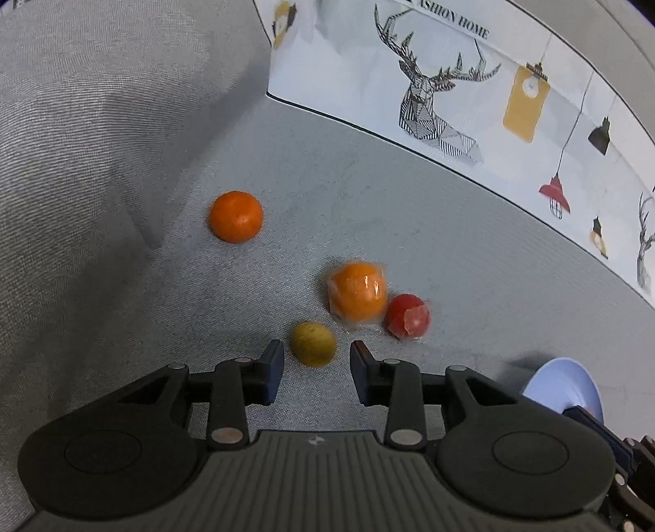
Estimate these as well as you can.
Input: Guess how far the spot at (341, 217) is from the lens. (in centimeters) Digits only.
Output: 24.6
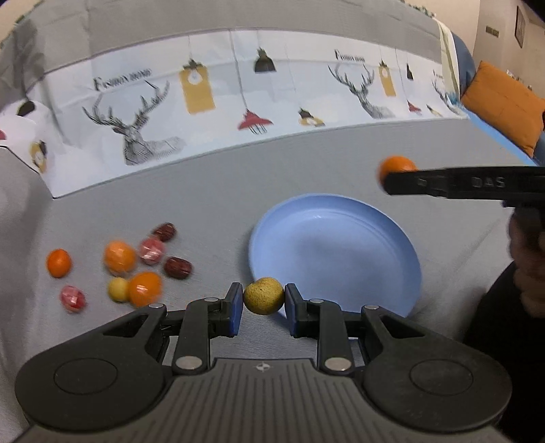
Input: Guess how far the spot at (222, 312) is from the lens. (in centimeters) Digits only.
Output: 10.4
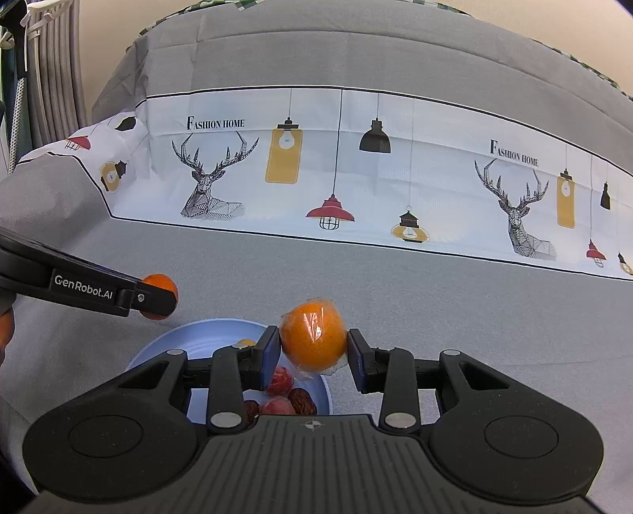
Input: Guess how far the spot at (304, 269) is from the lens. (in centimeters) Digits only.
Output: 41.2
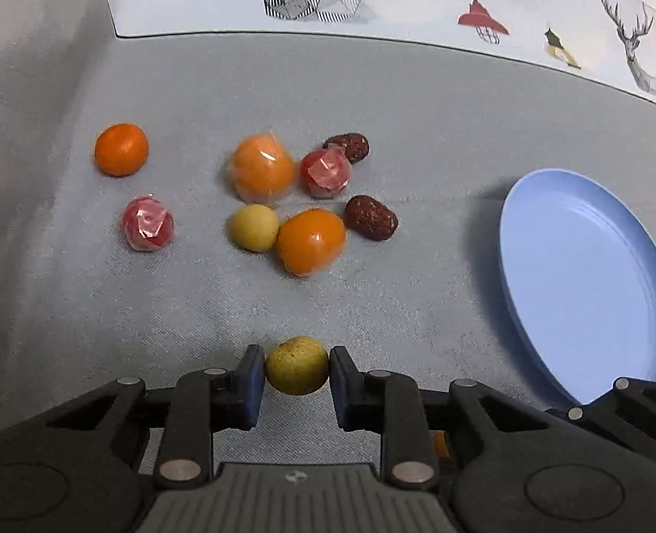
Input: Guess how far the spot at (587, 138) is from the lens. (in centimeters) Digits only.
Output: 36.1
